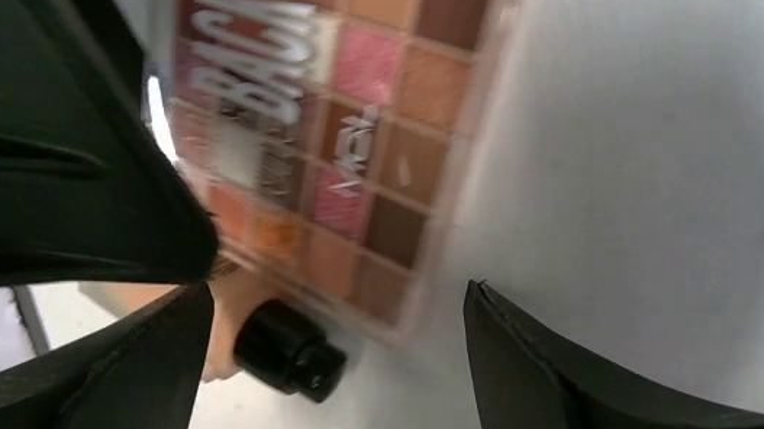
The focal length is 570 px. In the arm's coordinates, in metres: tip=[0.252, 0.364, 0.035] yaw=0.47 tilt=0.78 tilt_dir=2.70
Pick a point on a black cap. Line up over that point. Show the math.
Black cap: at (281, 347)
Where the gripper would land: (372, 273)
Offset right in the picture ≈ -0.018 m
Offset up in the picture ≈ -0.021 m
Picture right, in the arm's axes = (cos(yaw), sin(yaw)) = (cos(0.47), sin(0.47)) = (0.892, 0.453)
Picture up, in the arm's axes = (-sin(yaw), cos(yaw)) = (-0.453, 0.892)
Move = offset right × picture right + offset up × picture up = -0.018 × (0.892, 0.453) + (-0.021) × (-0.453, 0.892) = (-0.007, -0.027) m
Target = tip + move = (0.252, 0.364) + (-0.007, -0.027) = (0.245, 0.337) m
Length of the move = √((-0.007)² + (-0.027)²) = 0.028 m
Lined up to begin with (within 0.02 m)? 0.028 ≥ 0.02, so no
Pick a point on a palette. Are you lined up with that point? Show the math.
Palette: at (326, 48)
Where the gripper would land: (372, 273)
Offset right in the picture ≈ -0.013 m
Offset up in the picture ≈ 0.062 m
Picture right, in the arm's axes = (cos(yaw), sin(yaw)) = (cos(0.47), sin(0.47)) = (0.892, 0.453)
Picture up, in the arm's axes = (-sin(yaw), cos(yaw)) = (-0.453, 0.892)
Move = offset right × picture right + offset up × picture up = -0.013 × (0.892, 0.453) + 0.062 × (-0.453, 0.892) = (-0.040, 0.049) m
Target = tip + move = (0.252, 0.364) + (-0.040, 0.049) = (0.212, 0.413) m
Length of the move = √((-0.040)² + 0.049²) = 0.063 m
Lined up (within 0.02 m)? 0.063 ≥ 0.02, so no
